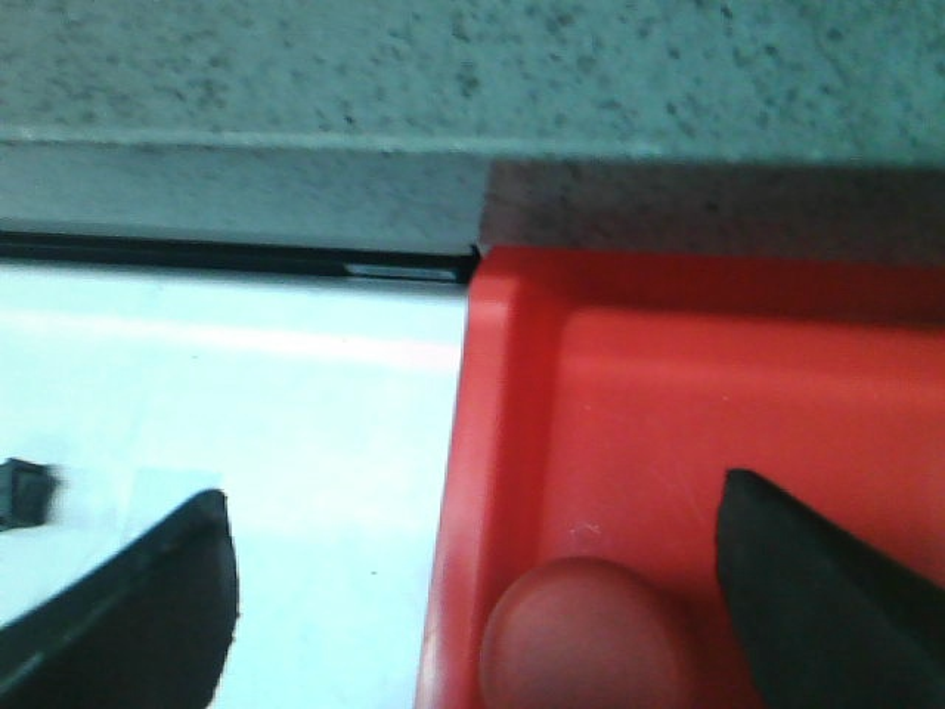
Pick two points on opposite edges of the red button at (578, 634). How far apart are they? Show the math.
Real size ≈ 3.6 cm
Edges: (485, 634), (685, 634)
Apparent size = 685 - 485 = 200 px
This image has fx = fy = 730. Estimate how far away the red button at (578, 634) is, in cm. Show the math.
Distance from the camera = focal length × real size / apparent size = 730 × 3.6 / 200 = 13.1 cm
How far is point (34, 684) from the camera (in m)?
0.07
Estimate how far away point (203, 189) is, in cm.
18.3
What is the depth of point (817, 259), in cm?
16.6
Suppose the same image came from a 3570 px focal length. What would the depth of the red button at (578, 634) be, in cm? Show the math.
Distance from the camera = focal length × real size / apparent size = 3570 × 3.6 / 200 = 64.3 cm
